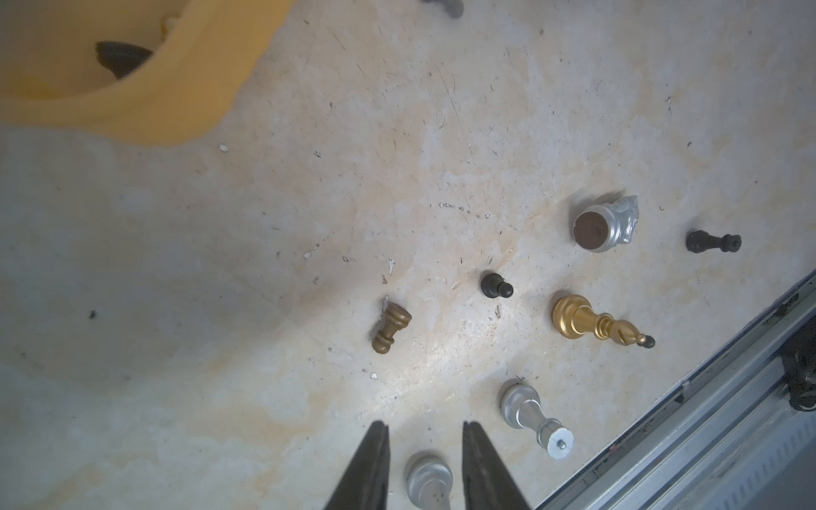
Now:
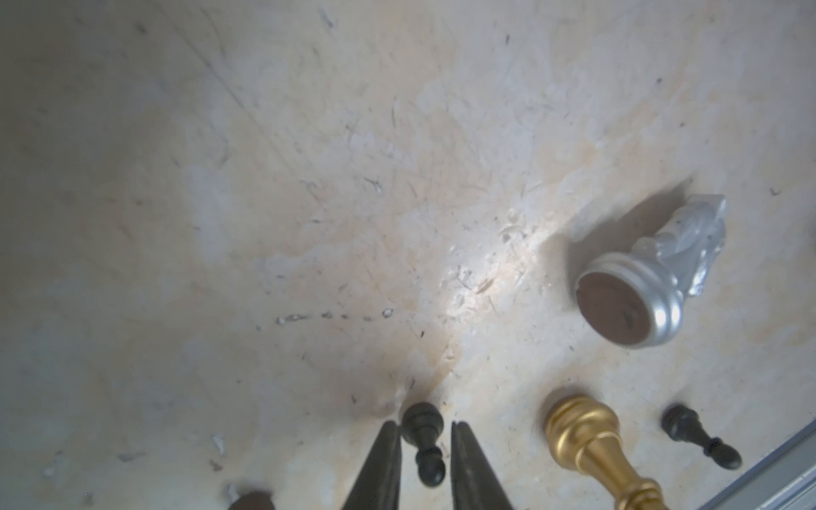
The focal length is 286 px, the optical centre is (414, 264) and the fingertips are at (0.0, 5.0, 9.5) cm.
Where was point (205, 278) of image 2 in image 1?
[417, 173]
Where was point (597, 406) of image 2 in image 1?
[580, 297]
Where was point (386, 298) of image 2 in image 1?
[488, 208]
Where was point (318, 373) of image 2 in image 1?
[449, 239]
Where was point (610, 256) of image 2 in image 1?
[592, 206]
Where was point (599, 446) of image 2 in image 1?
[580, 311]
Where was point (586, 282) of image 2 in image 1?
[579, 221]
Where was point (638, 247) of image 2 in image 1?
[604, 204]
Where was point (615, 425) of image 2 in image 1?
[589, 307]
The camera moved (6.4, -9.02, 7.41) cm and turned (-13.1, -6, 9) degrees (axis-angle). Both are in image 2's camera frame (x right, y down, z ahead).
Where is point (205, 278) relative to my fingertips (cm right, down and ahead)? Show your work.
In image 1: (417, 173)
Lens distortion: small
Corrected for the turn = (417, 173) rotated by (13.1, 6, -9) degrees = (428, 92)
Parallax in x = 428 - 205 = 223 px
Pixels from centre = 428 - 414 = 14 px
Depth = (focal length * move right - pixels from centre * move ahead) / parallax = (286 * 6.4 - 14 * 7.41) / 223 = (1830.4 - 103.74) / 223 = 1726.66 / 223 = 7.7 cm
Right of the camera = (x - centre x) * depth / focal length = (205 - 414) * 7.7 / 286 = -5.6 cm
Down from the camera = (y - centre y) * depth / focal length = (278 - 264) * 7.7 / 286 = 0.4 cm
Offset = (right, down, depth) - fingertips = (-5.6, 0.4, 7.7) - (0.0, 5.0, 9.5) = (-5.6, -4.6, -1.8) cm
Would closing now pinch that exact spot? no
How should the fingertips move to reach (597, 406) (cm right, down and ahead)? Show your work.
In image 1: (580, 297)
Lens distortion: small
Corrected for the turn = (580, 297) rotated by (13.1, 6, -9) degrees = (623, 200)
Parallax in y = 200 - 406 = -206 px
Pixels from centre = 200 - 264 = -64 px
Depth = (focal length * move down - pixels from centre * move ahead) / parallax = (286 * (-9.02) - (-64) * 7.41) / (-206) = (-2579.72 - (-474.24)) / (-206) = -2105.48 / (-206) = 10.2 cm
Right of the camera: about 6.5 cm
Down from the camera: about 4.7 cm
Offset = (right, down, depth) - fingertips = (6.5, 4.7, 10.2) - (0.0, 5.0, 9.5) = (6.5, -0.3, 0.7) cm
Would closing now pinch that exact spot? no
